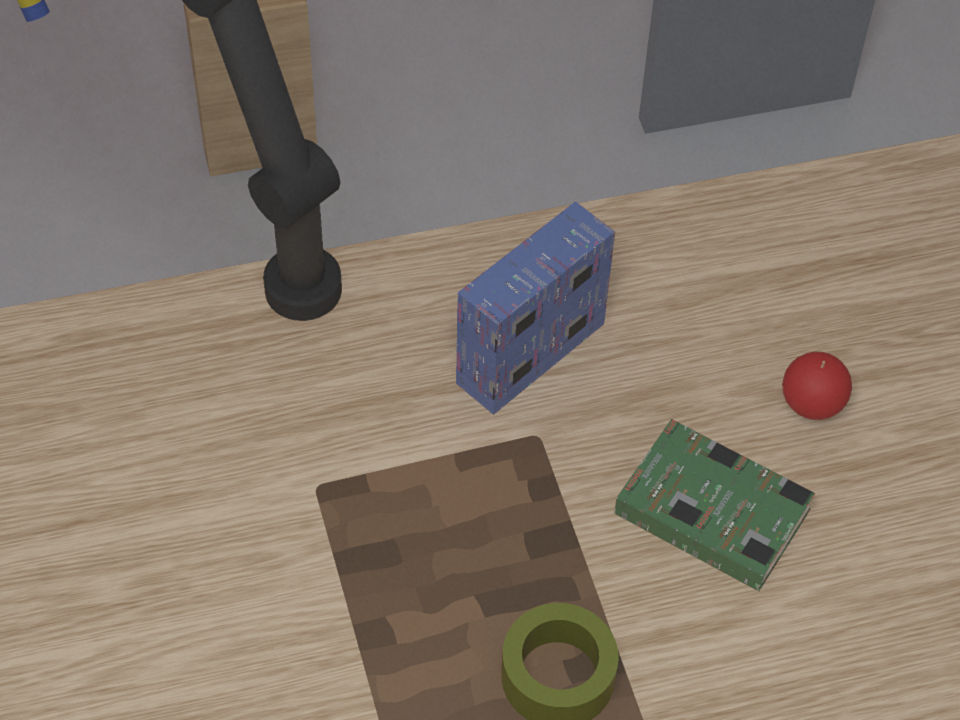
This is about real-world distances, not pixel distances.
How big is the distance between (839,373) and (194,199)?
1.67 meters

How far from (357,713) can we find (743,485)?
0.47 metres

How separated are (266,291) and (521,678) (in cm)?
56.3

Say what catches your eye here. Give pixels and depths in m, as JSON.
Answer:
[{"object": "box", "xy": [533, 307], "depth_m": 2.042}, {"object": "book", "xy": [714, 504], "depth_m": 2.038}]

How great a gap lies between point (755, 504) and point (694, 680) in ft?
0.67

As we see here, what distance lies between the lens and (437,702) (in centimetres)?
193.4

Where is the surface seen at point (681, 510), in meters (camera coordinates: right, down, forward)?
(0.210, 0.156, 2.033)

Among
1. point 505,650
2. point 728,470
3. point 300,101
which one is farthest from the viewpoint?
point 300,101

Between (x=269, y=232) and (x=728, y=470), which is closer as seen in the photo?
(x=728, y=470)

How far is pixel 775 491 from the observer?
2.05 m

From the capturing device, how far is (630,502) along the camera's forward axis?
6.684ft

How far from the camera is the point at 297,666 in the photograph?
195.5 centimetres

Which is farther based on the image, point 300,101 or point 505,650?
point 300,101

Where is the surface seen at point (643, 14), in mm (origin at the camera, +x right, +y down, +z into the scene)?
(315, -666, 3766)

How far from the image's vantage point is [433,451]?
2108 millimetres

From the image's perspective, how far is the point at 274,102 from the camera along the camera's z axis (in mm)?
1986

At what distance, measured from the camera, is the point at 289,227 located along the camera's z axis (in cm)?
209.9

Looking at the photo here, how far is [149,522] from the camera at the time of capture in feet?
6.72
